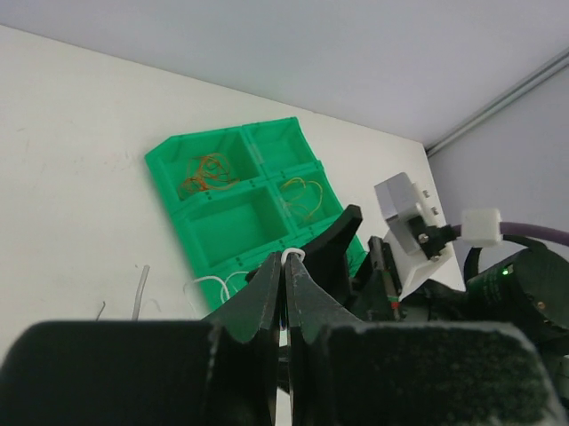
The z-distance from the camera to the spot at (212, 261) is 617 mm.
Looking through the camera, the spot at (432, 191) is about 1010 mm away.
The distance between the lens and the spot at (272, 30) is 680 mm.
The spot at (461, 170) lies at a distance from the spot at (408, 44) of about 446 mm.
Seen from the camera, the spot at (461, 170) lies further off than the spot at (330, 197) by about 262 mm.
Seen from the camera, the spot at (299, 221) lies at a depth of 736 mm.
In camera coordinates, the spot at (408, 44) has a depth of 742 mm.
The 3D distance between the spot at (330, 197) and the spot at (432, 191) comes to 414 mm.
